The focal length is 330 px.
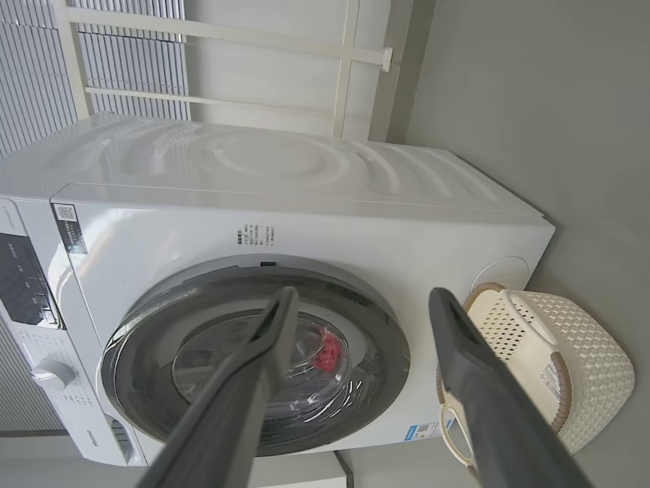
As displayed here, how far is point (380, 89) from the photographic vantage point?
130.9 centimetres

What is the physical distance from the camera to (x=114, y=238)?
0.432 m

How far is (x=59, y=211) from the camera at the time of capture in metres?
0.407

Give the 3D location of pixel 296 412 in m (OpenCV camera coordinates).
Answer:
(-0.061, 0.349, 0.668)

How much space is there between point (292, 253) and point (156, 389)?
32.7cm

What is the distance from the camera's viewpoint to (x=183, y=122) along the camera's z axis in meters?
0.773

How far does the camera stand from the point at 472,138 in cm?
80.8

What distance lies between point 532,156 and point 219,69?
116.4 centimetres

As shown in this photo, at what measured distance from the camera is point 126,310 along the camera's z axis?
0.488 metres

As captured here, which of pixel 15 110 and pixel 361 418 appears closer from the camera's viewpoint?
pixel 361 418

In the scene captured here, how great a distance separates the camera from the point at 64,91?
4.341 ft

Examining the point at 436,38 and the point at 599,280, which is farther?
the point at 436,38

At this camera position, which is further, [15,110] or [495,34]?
[15,110]

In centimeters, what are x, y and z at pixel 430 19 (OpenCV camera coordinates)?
(33.0, -69.8, 105.4)

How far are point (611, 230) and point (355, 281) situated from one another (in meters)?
0.376

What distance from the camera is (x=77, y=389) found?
22.20 inches

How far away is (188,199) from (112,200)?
0.083 meters
